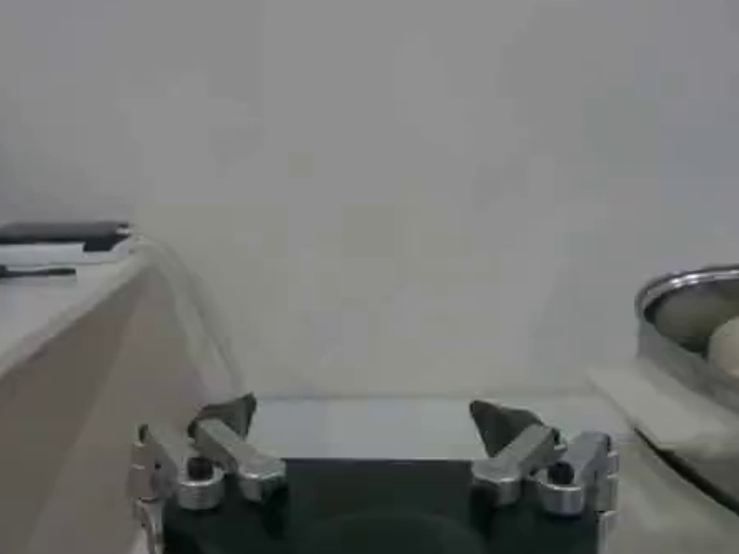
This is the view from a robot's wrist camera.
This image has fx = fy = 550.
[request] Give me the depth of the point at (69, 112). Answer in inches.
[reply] 25.0 inches
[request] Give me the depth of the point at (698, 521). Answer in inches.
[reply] 12.5 inches
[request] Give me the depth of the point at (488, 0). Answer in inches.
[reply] 23.3 inches
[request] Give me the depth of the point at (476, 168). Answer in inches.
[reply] 25.3 inches
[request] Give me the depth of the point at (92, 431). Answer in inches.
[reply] 29.8 inches
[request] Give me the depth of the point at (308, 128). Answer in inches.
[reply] 25.0 inches
